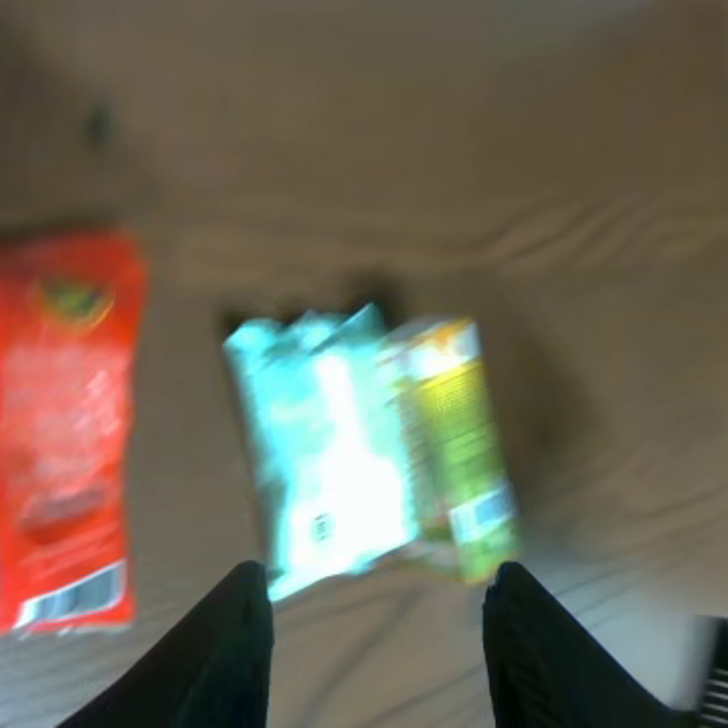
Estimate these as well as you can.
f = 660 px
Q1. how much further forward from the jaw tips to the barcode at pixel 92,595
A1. 10.6 centimetres

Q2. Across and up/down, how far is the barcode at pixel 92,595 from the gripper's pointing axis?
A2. Left: 10.2 centimetres, down: 10.9 centimetres

